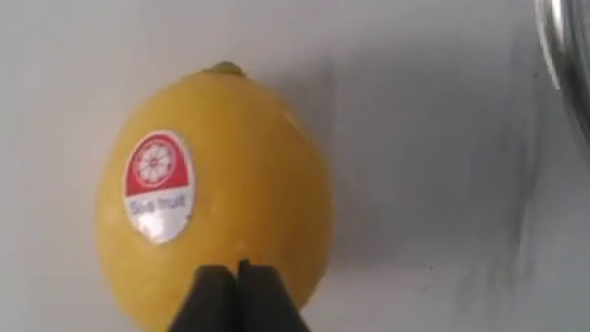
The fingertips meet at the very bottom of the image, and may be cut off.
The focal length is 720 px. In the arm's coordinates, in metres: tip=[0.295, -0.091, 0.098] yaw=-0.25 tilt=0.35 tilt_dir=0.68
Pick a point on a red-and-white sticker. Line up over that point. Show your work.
Red-and-white sticker: pixel (158, 186)
Going straight down, the gripper lands at: (203, 270)
Gap right in the image ~ -0.008 m
Gap up in the image ~ 0.016 m
Image right, in the arm's axes = (cos(yaw), sin(yaw)) = (cos(-0.25), sin(-0.25)) = (0.969, -0.247)
Image up, in the arm's axes = (-sin(yaw), cos(yaw)) = (0.247, 0.969)
Move = gap right * image right + gap up * image up = -0.008 * (0.969, -0.247) + 0.016 * (0.247, 0.969) = (-0.004, 0.017) m
New position = tip + move = (0.295, -0.091) + (-0.004, 0.017) = (0.291, -0.074) m
Distance to move = sqrt((-0.004)**2 + 0.017**2) = 0.017 m
Lined up before the move (within 0.02 m)? 0.017 < 0.02, so yes
